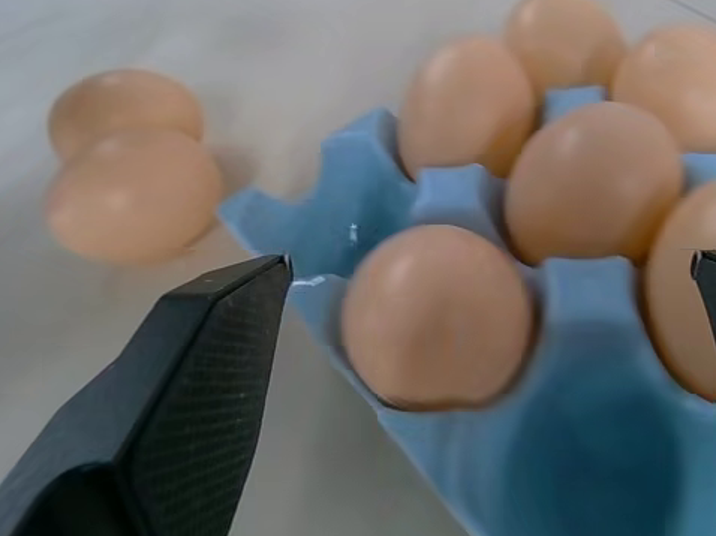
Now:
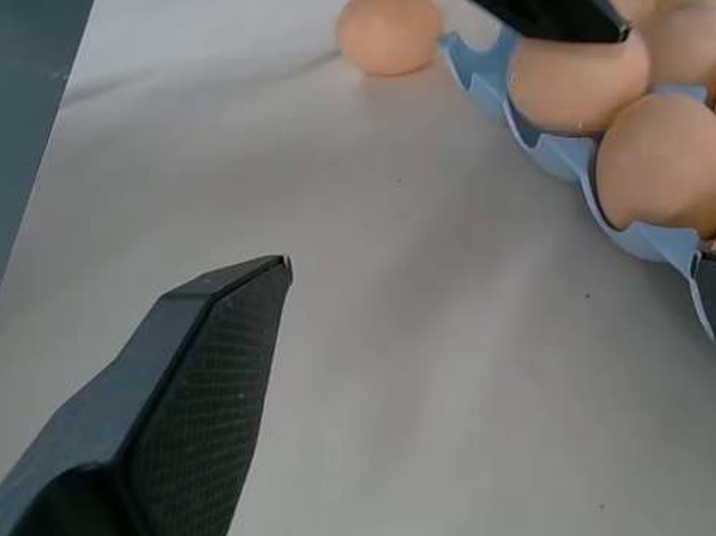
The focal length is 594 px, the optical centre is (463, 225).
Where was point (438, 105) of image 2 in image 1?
hidden
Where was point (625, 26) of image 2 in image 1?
moved
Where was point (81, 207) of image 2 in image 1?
out of view
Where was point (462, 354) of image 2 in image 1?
out of view
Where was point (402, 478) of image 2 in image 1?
out of view
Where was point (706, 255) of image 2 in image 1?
on the gripper
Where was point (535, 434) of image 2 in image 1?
out of view
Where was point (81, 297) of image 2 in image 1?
out of view
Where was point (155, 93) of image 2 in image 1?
out of view
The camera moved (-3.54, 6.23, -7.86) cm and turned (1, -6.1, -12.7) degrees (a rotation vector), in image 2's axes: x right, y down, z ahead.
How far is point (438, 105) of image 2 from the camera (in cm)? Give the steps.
In image 1: hidden, so can't triangulate
Estimated depth ≈ 26.8 cm
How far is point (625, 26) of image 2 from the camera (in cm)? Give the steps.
In image 1: it moved, so can't triangulate
Estimated depth ≈ 17.7 cm
